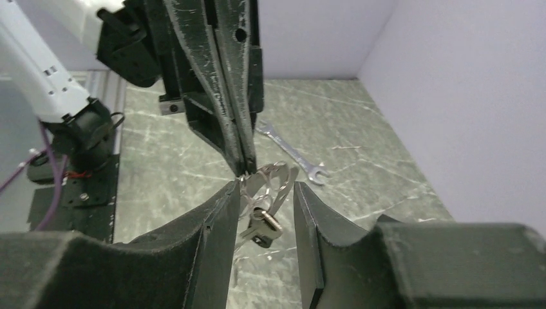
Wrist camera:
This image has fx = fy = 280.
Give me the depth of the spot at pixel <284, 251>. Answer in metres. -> 0.514
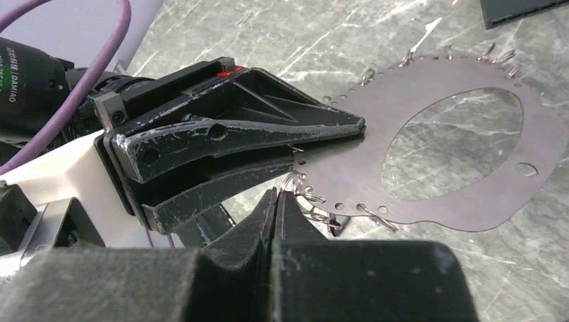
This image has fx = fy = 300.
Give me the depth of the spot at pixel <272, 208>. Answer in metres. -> 0.113
